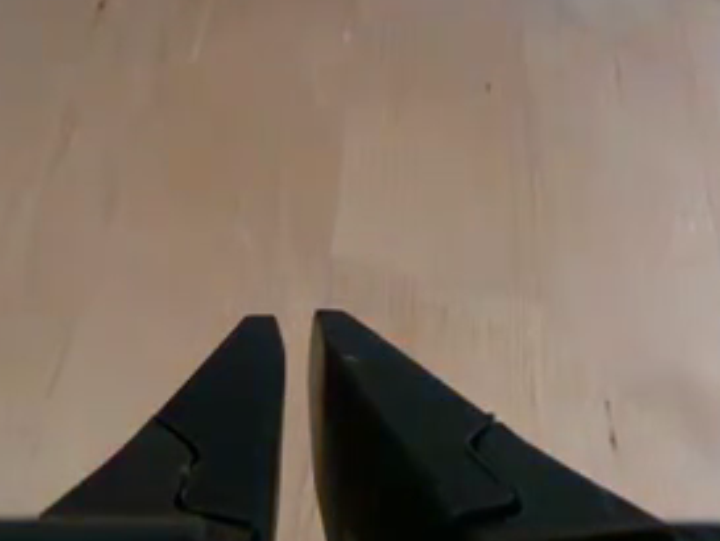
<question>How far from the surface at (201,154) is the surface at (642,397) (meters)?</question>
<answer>0.104m</answer>
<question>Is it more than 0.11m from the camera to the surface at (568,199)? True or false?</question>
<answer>true</answer>
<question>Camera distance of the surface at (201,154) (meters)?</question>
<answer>0.186m</answer>
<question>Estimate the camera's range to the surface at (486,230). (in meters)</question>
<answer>0.198m</answer>
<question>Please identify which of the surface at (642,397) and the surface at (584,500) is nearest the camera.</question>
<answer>the surface at (584,500)</answer>
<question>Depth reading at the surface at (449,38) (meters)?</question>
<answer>0.233m</answer>
